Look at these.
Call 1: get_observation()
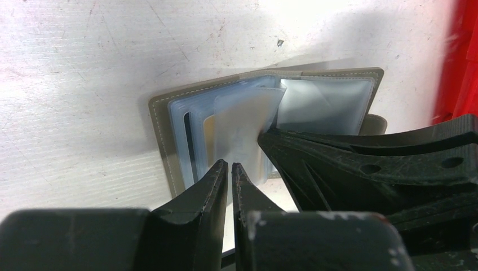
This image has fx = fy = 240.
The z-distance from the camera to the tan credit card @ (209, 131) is 6 inches.
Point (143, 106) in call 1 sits 6 inches from the camera.
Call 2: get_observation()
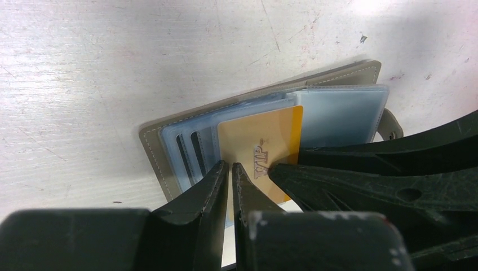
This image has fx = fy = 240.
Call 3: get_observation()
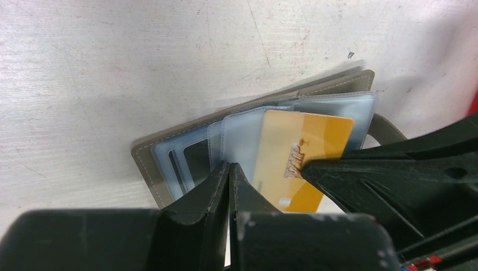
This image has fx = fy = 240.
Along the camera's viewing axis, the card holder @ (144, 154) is 5 inches out.
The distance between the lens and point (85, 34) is 4 inches.
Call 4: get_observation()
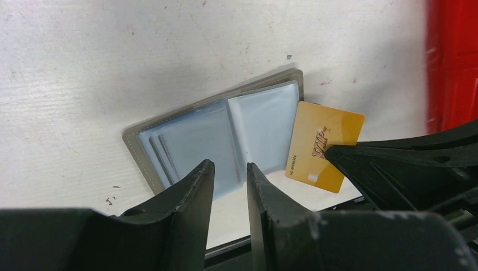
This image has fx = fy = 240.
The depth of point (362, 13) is 9 inches.
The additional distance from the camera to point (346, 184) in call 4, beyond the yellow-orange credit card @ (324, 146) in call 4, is 5 inches.
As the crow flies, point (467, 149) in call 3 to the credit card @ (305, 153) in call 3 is 4 inches.
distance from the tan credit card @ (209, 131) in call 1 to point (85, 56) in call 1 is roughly 3 inches
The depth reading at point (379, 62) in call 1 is 8 inches.
